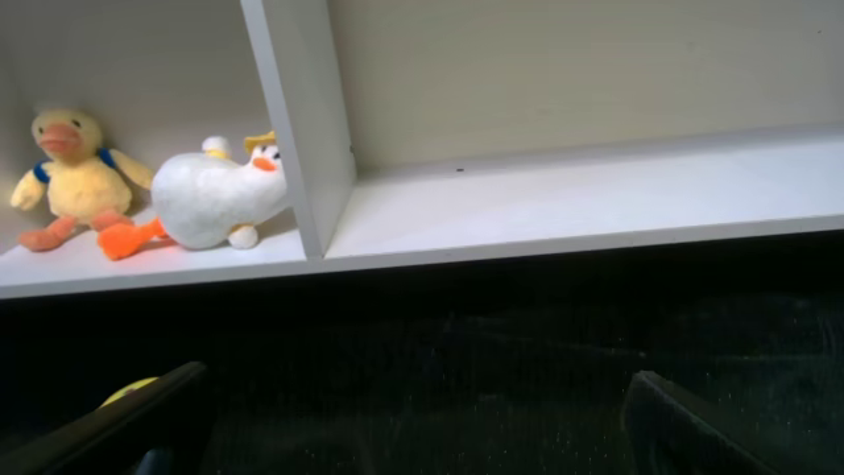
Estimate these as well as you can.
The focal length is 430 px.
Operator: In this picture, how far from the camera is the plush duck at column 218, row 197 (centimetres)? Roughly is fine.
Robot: about 32 centimeters
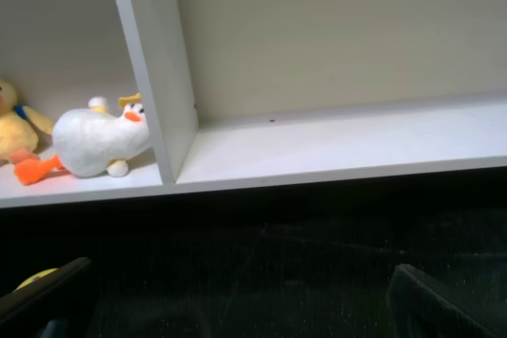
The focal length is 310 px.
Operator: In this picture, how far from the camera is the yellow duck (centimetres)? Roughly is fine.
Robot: about 40 centimeters
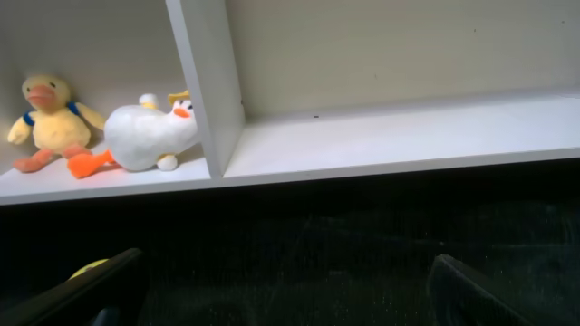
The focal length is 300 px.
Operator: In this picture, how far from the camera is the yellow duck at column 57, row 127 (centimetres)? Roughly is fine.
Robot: about 40 centimeters
